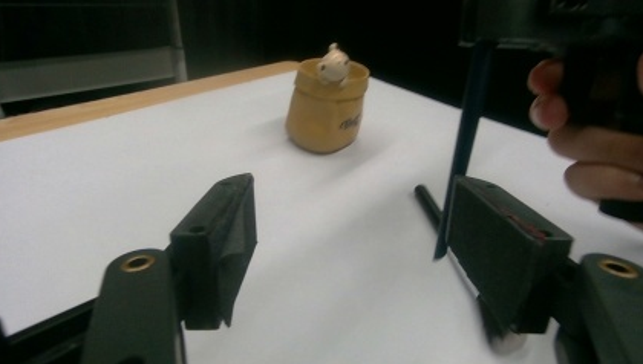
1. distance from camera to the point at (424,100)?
51.8cm
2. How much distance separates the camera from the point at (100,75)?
148.4cm
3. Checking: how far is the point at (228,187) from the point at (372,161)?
27.2cm
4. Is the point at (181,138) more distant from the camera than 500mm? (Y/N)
N
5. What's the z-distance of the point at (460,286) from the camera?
22.8cm
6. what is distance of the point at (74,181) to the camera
27.2cm
